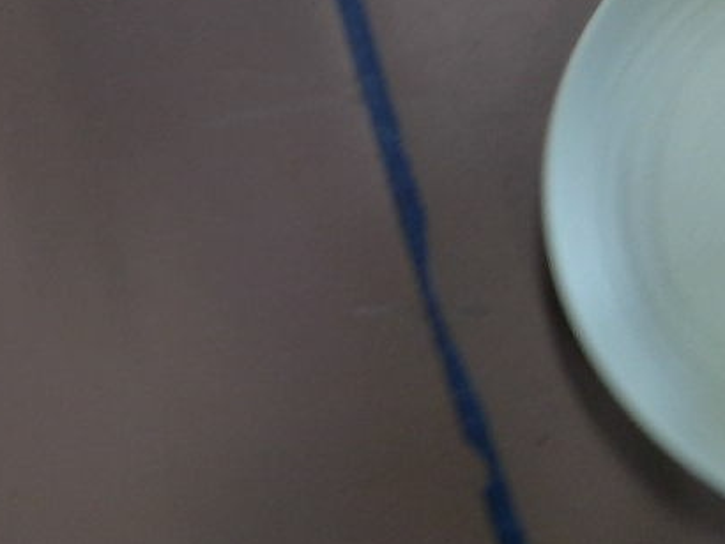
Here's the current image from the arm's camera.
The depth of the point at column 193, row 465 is 31.1 centimetres.
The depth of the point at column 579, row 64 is 27.5 centimetres.
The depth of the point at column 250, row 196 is 31.7 centimetres.
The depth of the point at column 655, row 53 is 28.8 centimetres.
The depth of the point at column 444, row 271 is 30.5 centimetres.
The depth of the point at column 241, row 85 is 32.2 centimetres.
